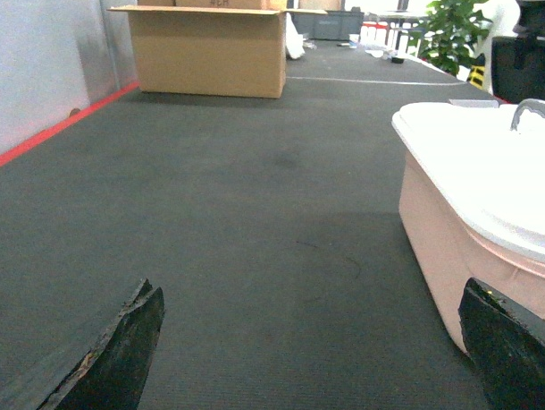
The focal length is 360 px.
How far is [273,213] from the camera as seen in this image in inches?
21.60

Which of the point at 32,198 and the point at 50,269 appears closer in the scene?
the point at 50,269

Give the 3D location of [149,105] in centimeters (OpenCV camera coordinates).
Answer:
(-35.5, -28.9, 105.2)

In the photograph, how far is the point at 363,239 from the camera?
490 millimetres

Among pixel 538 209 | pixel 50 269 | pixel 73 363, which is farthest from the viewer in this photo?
pixel 50 269

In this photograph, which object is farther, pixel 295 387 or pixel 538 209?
pixel 295 387

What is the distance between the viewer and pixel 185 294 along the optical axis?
0.397 metres

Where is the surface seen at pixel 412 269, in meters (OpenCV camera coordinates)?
(0.171, 0.078, 0.436)

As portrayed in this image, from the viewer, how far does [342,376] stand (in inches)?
12.30

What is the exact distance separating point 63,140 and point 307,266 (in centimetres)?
65.4

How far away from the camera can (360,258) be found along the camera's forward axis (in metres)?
0.454

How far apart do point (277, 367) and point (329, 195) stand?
0.335 metres

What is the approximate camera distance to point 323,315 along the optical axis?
1.218 ft

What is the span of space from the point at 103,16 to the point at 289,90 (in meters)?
0.615

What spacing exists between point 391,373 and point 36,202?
0.557m

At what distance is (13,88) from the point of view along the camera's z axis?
30.76 inches

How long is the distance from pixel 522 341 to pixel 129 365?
0.088 metres

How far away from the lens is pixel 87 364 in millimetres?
68

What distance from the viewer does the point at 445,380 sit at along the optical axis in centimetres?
30.9

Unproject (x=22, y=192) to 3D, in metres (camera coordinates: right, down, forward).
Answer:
(-0.406, -0.020, 0.591)

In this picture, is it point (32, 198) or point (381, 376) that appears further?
point (32, 198)

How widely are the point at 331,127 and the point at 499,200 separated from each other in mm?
688

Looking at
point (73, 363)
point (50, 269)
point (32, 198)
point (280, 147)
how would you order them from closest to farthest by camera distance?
point (73, 363)
point (50, 269)
point (32, 198)
point (280, 147)
